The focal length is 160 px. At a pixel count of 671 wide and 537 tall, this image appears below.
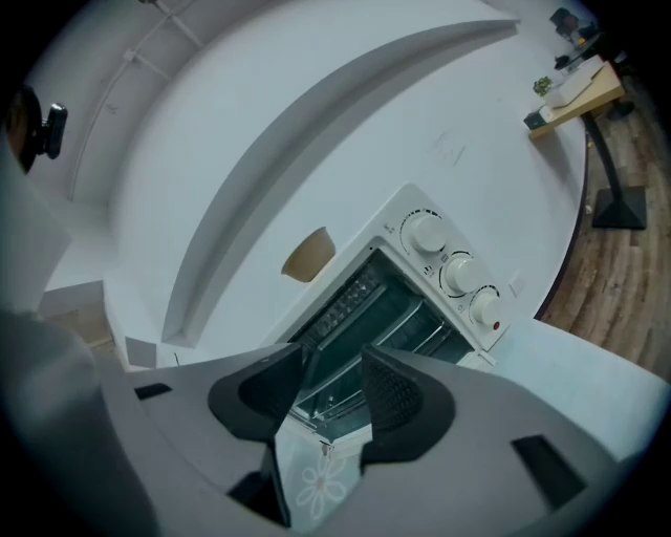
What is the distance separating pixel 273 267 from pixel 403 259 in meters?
0.524

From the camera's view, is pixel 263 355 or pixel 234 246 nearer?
pixel 263 355

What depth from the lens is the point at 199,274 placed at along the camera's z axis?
1.992 feet

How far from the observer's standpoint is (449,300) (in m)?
0.151

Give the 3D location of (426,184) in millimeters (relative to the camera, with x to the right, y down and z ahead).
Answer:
(324, -290, 475)

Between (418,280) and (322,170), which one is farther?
(322,170)

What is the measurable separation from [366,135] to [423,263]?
58.2cm

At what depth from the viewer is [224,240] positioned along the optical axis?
59.9cm

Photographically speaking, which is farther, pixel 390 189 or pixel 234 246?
pixel 234 246

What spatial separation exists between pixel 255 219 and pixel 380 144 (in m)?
0.549

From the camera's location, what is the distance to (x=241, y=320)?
633 mm

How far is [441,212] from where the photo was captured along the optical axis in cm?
14.4

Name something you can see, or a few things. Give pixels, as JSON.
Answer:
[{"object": "wire rack", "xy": [395, 328]}]

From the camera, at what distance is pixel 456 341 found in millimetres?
198

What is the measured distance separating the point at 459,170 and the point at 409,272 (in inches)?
23.97

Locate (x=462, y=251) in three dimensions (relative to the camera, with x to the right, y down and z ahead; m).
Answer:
(0.140, -0.017, 0.144)

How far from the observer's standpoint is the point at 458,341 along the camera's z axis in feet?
0.637

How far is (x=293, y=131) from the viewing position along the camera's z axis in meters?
0.463
